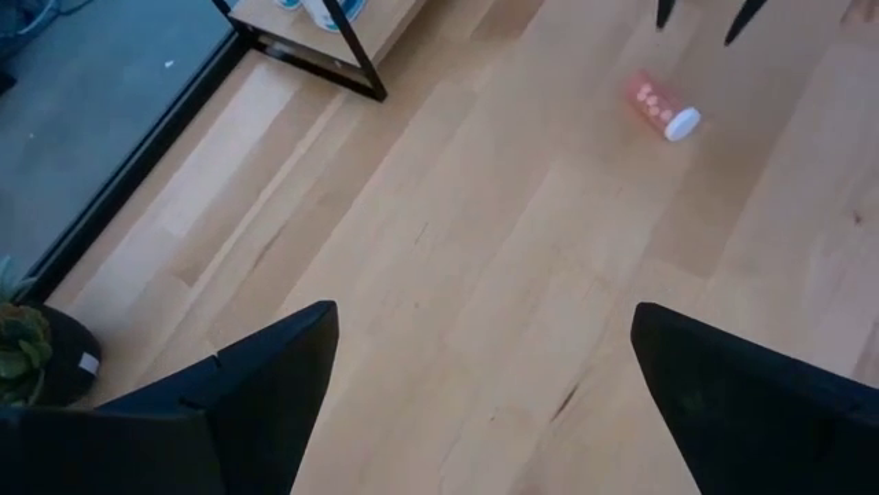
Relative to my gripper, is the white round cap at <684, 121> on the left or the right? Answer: The side of the gripper that the white round cap at <684, 121> is on is the right.
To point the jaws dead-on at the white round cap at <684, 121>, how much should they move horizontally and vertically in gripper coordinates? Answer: The alignment correction needed for the white round cap at <684, 121> in the gripper frame is 0.183 m to the right and 0.033 m up.
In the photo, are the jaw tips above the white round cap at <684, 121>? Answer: No.
